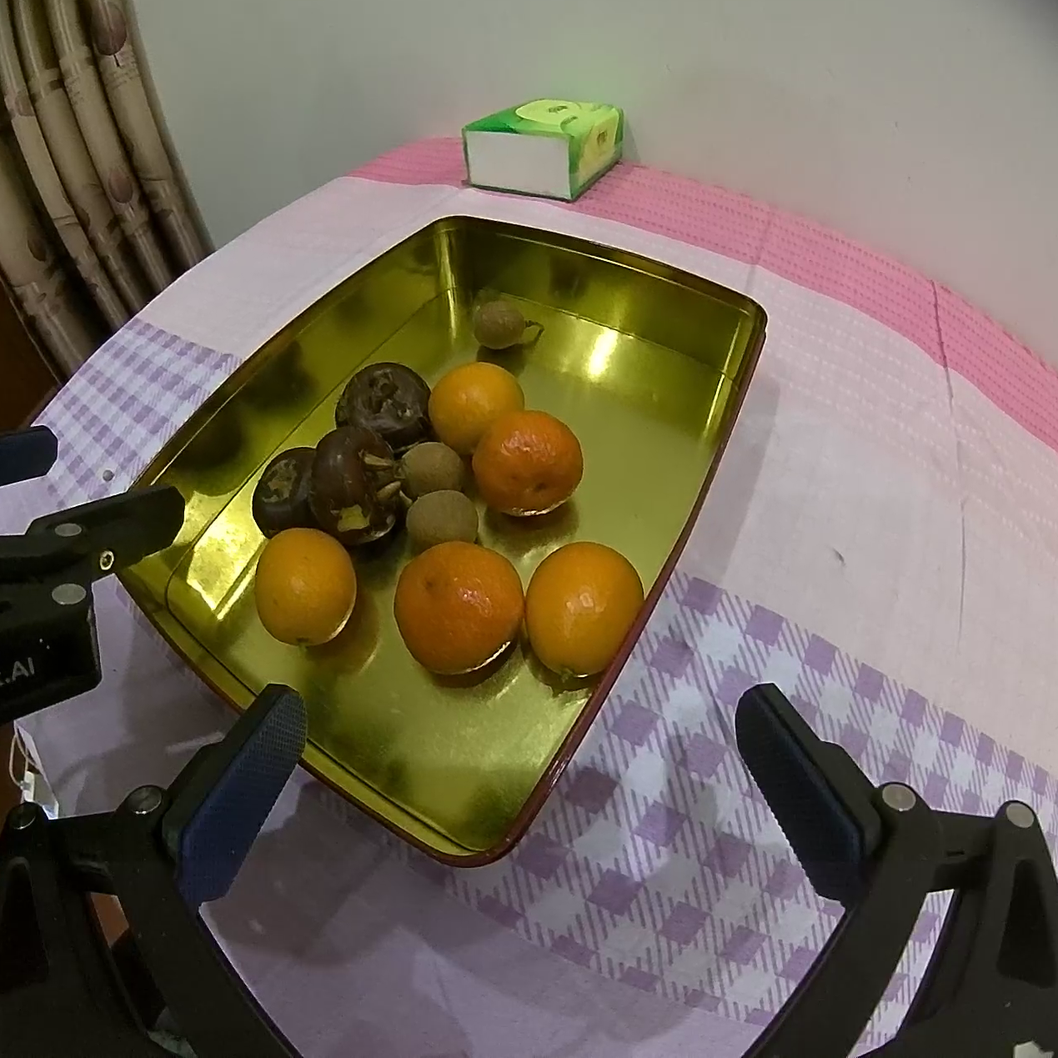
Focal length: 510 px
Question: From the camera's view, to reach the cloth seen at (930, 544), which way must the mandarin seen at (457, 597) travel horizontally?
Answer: right

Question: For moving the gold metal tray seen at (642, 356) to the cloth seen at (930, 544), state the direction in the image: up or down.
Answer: down

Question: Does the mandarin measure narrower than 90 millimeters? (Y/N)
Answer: Y

